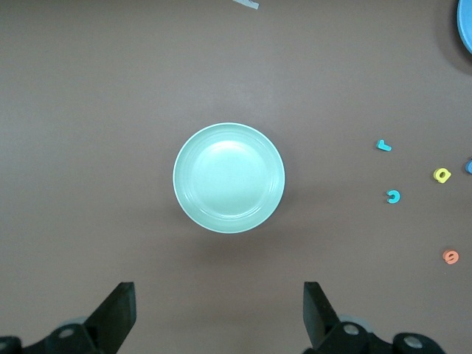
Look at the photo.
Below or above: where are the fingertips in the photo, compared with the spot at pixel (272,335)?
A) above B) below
A)
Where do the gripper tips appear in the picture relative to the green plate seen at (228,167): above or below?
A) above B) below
B)
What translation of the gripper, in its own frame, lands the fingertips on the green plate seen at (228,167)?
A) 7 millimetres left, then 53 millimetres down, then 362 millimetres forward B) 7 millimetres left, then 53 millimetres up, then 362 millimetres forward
B)
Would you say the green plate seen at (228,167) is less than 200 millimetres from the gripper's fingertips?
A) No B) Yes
A)
